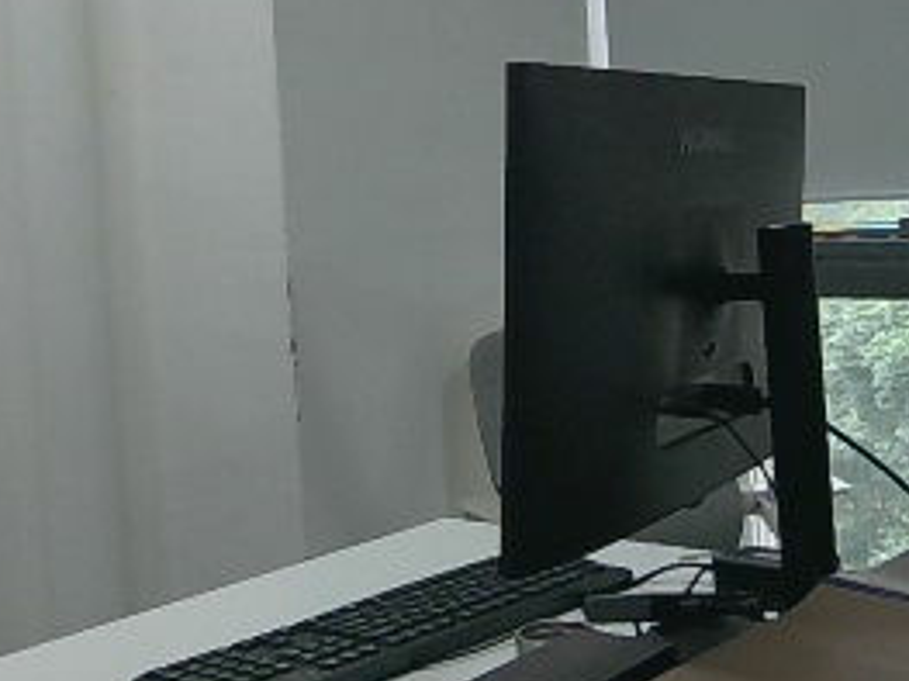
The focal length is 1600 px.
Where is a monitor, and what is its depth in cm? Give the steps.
Location: (665, 316)
Edge pixels: (667, 74), (667, 516)
Span in the image = 516 - 74 = 442 px
Physical span ~ 31.4 cm
Distance = focal length * physical span / span in the image = 1600 * 31.4 / 442 = 113.7 cm
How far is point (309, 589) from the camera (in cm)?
151.1
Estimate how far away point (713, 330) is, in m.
1.203
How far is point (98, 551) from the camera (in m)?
2.510
